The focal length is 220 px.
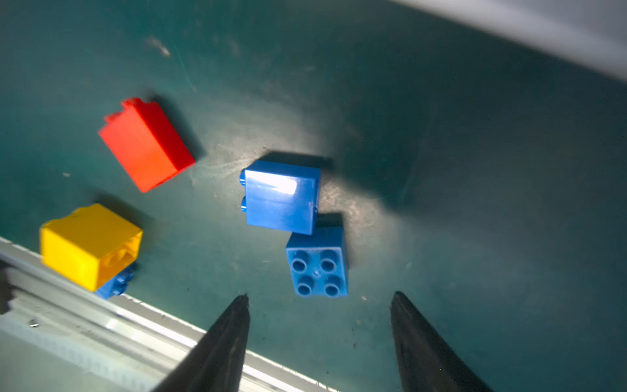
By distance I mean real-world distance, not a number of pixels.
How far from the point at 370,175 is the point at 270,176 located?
0.174ft

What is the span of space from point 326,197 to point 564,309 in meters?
0.152

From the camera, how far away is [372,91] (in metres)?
0.105

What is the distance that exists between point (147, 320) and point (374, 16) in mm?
278

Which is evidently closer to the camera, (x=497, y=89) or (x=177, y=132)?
(x=497, y=89)

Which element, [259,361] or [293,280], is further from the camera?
[259,361]

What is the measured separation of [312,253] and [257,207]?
0.038 meters

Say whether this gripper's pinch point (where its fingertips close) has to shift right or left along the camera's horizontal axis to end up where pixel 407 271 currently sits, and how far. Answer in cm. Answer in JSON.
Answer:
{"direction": "right", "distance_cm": 5.9}

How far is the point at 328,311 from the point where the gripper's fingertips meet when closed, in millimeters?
76

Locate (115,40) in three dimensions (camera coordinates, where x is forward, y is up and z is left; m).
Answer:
(0.117, 0.071, 0.106)

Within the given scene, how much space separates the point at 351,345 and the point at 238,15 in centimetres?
21.0

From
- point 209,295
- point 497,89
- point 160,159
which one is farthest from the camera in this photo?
point 209,295

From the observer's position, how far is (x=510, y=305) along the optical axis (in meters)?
0.133

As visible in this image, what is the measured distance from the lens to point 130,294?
192 mm

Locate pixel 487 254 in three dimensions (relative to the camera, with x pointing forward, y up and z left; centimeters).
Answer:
(12.4, -3.8, -9.8)

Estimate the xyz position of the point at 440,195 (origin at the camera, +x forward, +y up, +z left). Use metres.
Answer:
(0.117, -0.006, -0.067)

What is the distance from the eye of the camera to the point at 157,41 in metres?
0.113

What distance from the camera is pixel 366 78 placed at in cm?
10.3

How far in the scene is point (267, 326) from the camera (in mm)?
177

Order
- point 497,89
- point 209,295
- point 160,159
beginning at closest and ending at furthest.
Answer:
1. point 497,89
2. point 160,159
3. point 209,295

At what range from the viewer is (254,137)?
12.3 centimetres

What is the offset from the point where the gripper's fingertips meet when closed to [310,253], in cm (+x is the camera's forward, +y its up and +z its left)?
(2.5, 1.5, 0.1)

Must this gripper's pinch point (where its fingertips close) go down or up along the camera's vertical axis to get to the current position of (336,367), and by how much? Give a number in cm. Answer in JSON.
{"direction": "down", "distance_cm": 9.1}

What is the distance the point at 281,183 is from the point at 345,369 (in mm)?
162

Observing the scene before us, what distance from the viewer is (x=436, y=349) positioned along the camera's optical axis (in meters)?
0.065

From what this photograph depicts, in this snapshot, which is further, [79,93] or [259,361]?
[259,361]

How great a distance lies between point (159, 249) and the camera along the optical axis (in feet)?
0.548
